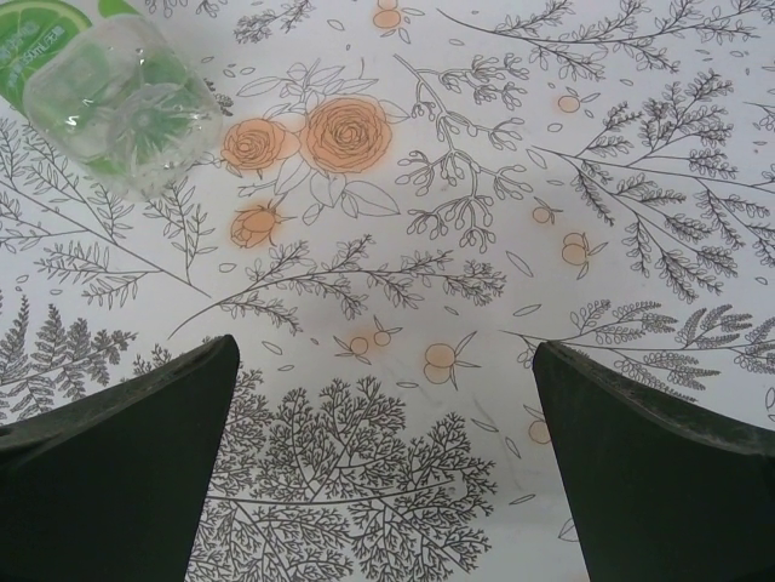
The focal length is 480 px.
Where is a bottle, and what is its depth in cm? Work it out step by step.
Location: (109, 93)
Edges: (44, 137), (154, 26)
Span in the image = sqrt((154 - 44)^2 + (137 - 26)^2) = 156 px
Physical span ≈ 5.5 cm
Depth = focal length * physical span / span in the image = 480 * 5.5 / 156 = 16.9 cm
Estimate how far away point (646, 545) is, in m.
0.085
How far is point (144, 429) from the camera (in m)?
0.095
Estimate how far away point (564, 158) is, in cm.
19.8
